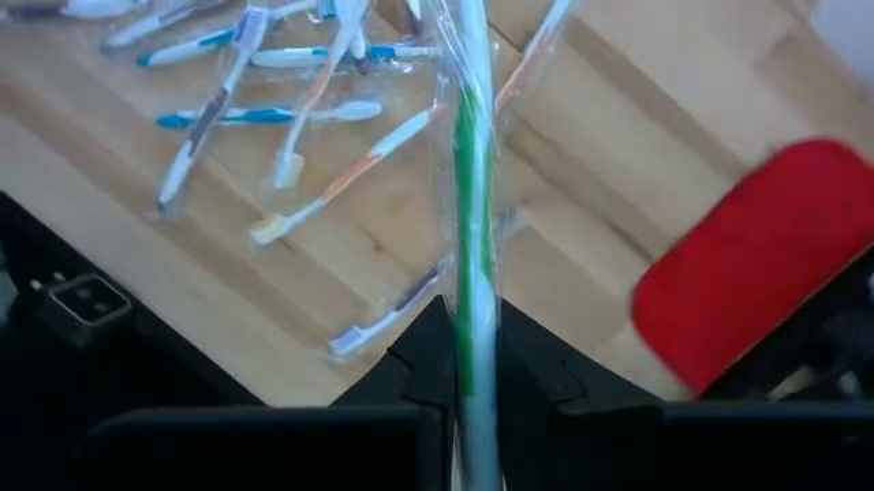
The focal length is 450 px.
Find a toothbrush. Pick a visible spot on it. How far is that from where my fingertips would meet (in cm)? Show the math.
Where the fingertips would meet: pixel (477, 317), depth ≈ 10.9 cm
Toothbrush: pixel (277, 224), depth ≈ 35.7 cm
Forward = object depth - fingertip depth = 35.7 - 10.9 = 24.8 cm
Right of the fingertips ≈ -13.6 cm
Down from the fingertips ≈ -3.3 cm
Distance = √(forward² + right² + down²) = √(24.8² + (-13.6)² + (-3.3)²) = 28.5 cm
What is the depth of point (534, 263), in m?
0.342
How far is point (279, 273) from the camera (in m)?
0.369
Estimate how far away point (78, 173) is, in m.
0.371
